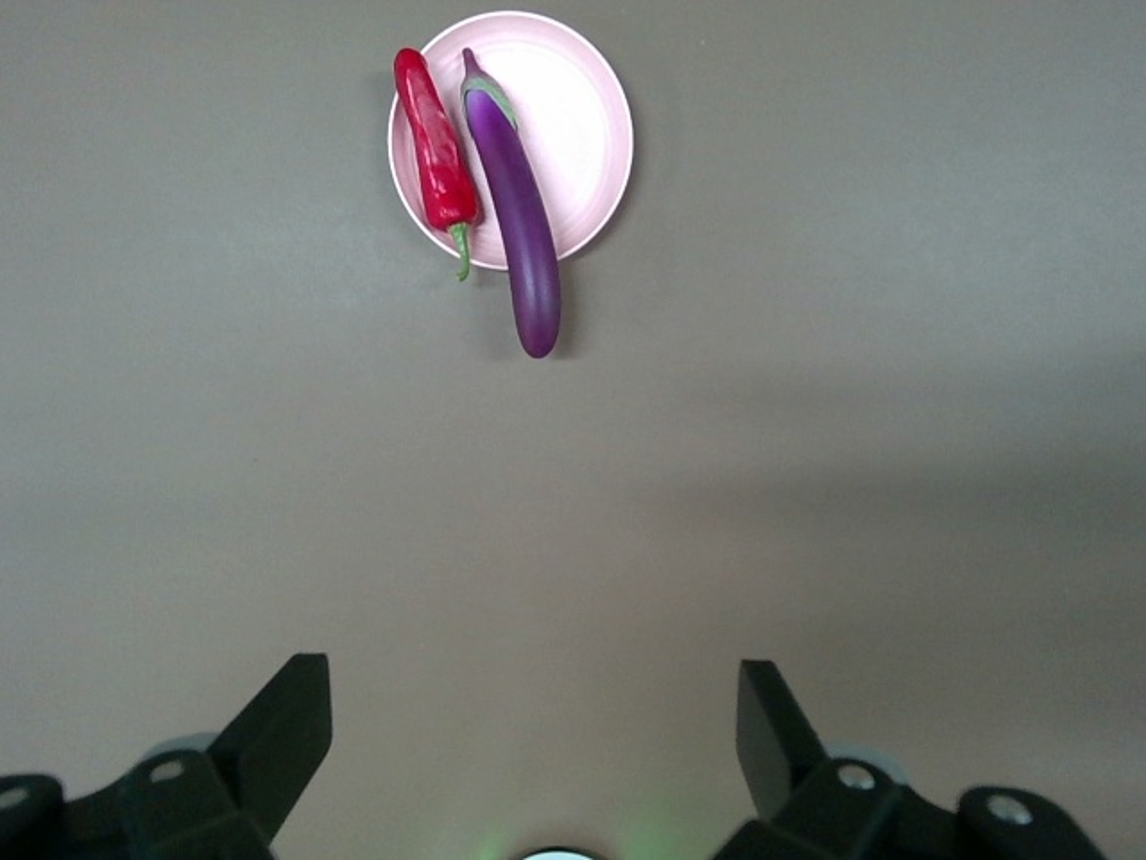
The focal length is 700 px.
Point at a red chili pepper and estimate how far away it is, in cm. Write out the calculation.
Location: (443, 174)
Edge pixels: (415, 51), (467, 273)
Span in the image = √((467 - 415)² + (273 - 51)²) = 228 px
Actual span ≈ 17.1 cm
Distance from the camera = focal length × actual span / span in the image = 700 × 17.1 / 228 = 52.5 cm
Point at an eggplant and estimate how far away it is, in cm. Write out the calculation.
Location: (527, 237)
Edge pixels: (483, 70), (551, 350)
Span in the image = √((551 - 483)² + (350 - 70)²) = 288 px
Actual span ≈ 22.9 cm
Distance from the camera = focal length × actual span / span in the image = 700 × 22.9 / 288 = 55.7 cm
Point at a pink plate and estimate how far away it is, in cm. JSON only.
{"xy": [575, 124], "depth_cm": 57.2}
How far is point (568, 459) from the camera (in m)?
0.625
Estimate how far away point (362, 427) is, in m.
0.624
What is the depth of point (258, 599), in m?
0.656
